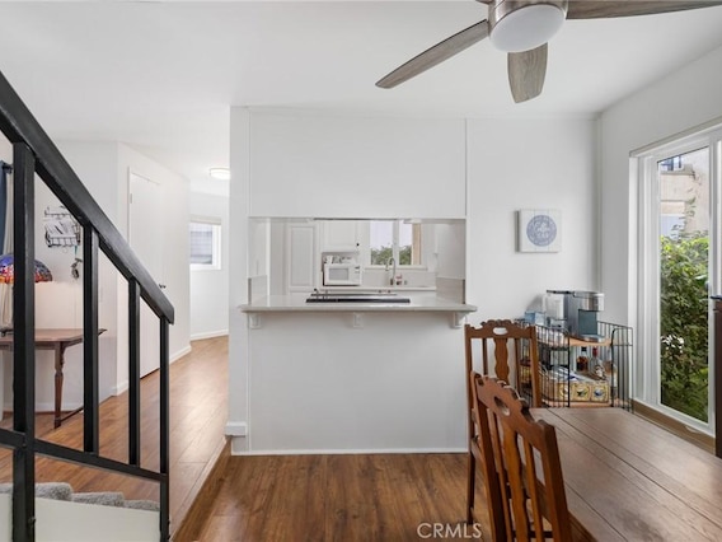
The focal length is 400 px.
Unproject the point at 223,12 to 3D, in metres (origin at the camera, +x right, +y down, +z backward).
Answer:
(-0.62, -1.15, -1.76)

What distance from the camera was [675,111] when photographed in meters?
2.35

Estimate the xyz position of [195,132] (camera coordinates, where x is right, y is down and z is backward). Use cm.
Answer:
(-142, -117, -335)

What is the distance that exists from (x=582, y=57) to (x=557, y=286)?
1.55m

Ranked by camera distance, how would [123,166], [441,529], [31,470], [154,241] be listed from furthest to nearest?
[154,241]
[123,166]
[441,529]
[31,470]

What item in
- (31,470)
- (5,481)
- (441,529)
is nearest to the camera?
(31,470)

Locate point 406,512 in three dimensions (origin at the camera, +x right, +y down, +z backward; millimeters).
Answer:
(250, 1345, -2222)

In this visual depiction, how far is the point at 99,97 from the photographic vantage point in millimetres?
2616

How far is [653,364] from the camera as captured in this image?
8.73ft

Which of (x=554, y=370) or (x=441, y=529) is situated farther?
(x=554, y=370)

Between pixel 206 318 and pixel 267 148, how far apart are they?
4.57 metres

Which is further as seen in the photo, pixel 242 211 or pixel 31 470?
pixel 242 211

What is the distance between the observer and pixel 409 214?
2.92 metres

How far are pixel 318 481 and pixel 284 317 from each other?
3.57ft

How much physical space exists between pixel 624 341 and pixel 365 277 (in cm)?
239

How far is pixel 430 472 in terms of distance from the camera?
263cm

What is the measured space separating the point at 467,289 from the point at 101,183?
3373 millimetres

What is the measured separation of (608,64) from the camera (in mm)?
2253

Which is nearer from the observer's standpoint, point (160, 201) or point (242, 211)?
point (242, 211)

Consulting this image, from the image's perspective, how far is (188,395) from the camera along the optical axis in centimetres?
385

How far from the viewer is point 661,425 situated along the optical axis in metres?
2.48

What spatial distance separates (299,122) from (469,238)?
1507mm

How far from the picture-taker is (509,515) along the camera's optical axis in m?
1.20
